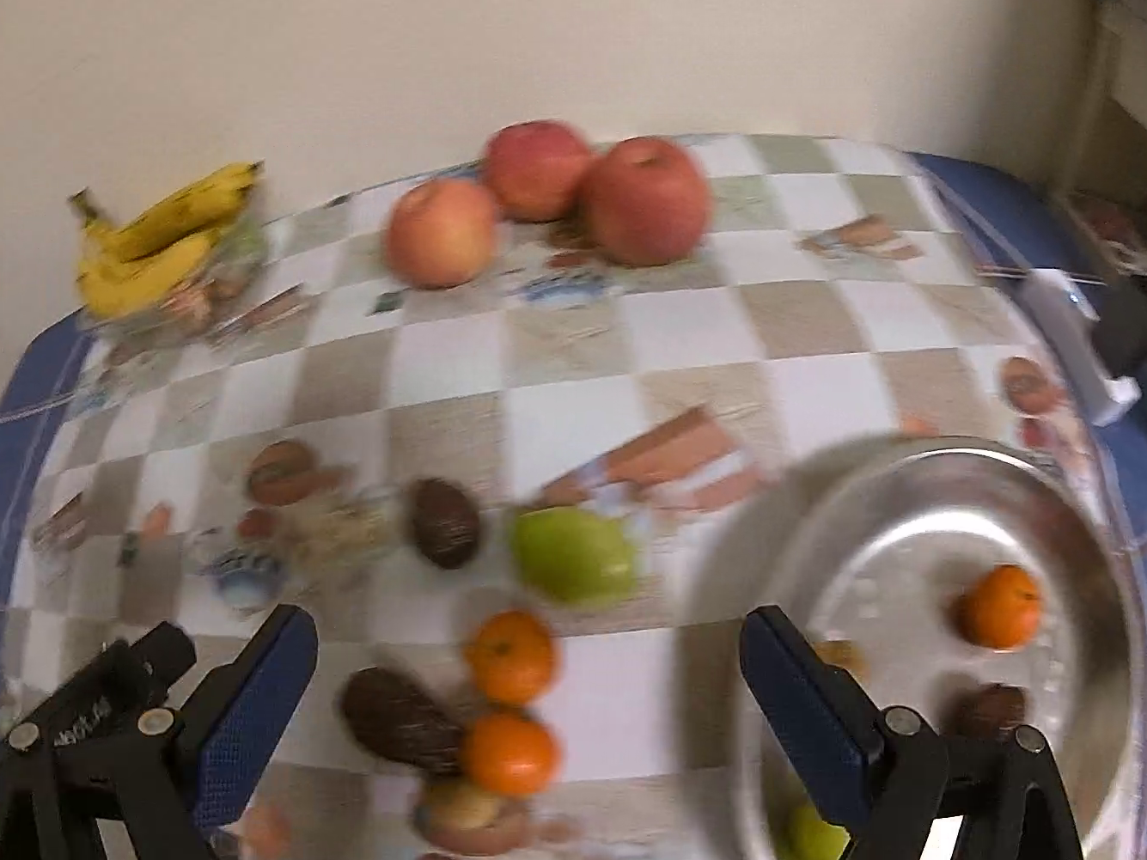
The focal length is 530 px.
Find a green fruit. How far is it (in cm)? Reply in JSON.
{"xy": [814, 833], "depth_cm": 13.1}
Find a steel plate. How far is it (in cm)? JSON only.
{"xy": [810, 524], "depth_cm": 18.3}
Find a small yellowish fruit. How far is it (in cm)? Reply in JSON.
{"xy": [466, 803], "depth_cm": 17.0}
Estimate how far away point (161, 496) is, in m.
0.29
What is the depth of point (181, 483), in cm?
29.2
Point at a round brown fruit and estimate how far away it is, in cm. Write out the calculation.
Position in the image: (445, 520)
Edges: (445, 478), (445, 570)
Span in pixels = 570 - 478 = 92 px
Actual span ≈ 3.9 cm
Depth = focal length · actual span / span in pixels = 530 · 3.9 / 92 = 22.5 cm
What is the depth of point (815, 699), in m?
0.07
